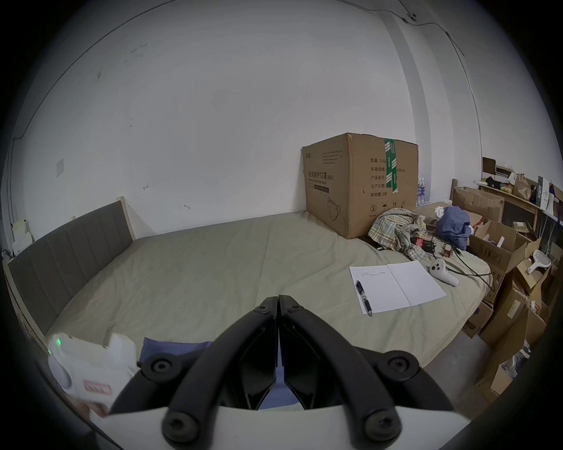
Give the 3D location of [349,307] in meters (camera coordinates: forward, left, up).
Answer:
(0.387, -0.182, -0.219)

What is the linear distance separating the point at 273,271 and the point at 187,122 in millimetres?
1178

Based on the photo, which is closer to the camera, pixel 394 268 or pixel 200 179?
pixel 394 268

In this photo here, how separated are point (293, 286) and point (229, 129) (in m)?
1.102

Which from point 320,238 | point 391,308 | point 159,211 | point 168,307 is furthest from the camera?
point 159,211

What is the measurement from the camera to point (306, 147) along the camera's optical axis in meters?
1.099

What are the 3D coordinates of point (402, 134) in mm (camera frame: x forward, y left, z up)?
(1267, -1259, 955)

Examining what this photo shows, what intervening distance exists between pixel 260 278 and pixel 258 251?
0.199 m

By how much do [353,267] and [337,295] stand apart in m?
0.157

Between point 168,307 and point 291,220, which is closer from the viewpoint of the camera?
point 168,307

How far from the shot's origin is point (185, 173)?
3.476 ft

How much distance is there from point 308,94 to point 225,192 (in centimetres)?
100.0

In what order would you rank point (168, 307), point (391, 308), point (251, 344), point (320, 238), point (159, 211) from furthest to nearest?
point (159, 211) → point (320, 238) → point (168, 307) → point (391, 308) → point (251, 344)

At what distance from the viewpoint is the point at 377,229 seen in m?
0.683

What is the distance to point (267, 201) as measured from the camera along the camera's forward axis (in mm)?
1258

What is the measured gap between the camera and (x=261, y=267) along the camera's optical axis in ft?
2.018

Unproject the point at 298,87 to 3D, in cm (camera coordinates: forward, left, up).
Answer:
(98.6, -12.7, 105.1)

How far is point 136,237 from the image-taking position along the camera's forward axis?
3.593ft

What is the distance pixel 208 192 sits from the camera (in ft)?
3.741

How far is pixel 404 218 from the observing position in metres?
0.676

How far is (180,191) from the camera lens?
3.572ft

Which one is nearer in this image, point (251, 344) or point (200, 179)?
point (251, 344)

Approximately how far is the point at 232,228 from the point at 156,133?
3.156 ft
